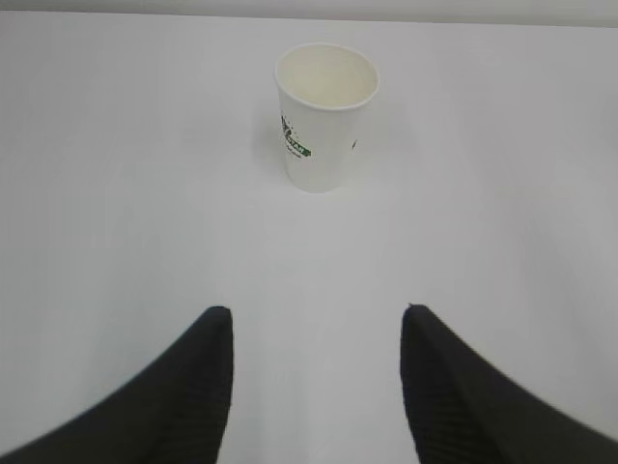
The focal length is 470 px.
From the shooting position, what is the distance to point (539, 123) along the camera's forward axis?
0.550 m

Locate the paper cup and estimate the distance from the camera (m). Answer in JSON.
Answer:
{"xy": [325, 116], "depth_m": 0.366}

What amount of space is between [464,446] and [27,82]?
0.589 metres

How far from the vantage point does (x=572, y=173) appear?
50.2cm

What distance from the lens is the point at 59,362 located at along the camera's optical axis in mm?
342

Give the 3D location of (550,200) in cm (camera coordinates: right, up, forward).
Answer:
(24.1, 1.6, 47.7)

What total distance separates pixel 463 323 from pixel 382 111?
10.37 inches

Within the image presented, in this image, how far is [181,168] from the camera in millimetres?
466

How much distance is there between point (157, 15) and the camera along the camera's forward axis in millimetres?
627

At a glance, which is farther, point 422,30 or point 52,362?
point 422,30

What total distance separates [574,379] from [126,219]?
38.6 cm

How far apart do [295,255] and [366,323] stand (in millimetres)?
84

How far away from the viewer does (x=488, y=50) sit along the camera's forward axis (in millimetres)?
636

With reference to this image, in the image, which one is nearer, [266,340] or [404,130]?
[266,340]

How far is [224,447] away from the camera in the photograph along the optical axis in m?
0.314

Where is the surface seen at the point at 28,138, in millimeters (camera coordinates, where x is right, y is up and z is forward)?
(-278, 77, 475)

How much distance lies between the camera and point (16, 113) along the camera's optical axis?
19.50 inches

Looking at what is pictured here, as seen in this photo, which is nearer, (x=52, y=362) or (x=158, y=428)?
(x=158, y=428)
